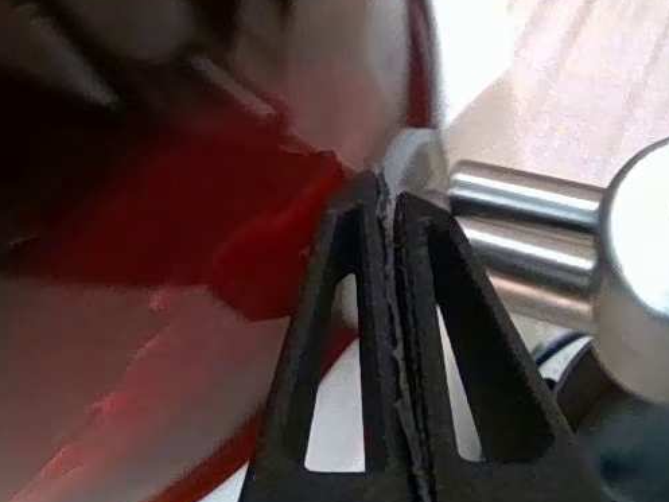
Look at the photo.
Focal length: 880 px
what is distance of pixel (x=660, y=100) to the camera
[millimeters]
Pixel (x=660, y=100) sits about 411 millimeters away.
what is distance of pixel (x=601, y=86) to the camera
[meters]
Roughly 0.421 meters from the viewpoint.
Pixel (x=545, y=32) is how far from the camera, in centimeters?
Somewhere near 43.8 centimeters.
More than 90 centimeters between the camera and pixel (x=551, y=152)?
no
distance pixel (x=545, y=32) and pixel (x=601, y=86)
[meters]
It comes to 0.041 meters.
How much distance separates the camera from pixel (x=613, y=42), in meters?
Roughly 0.427 meters.
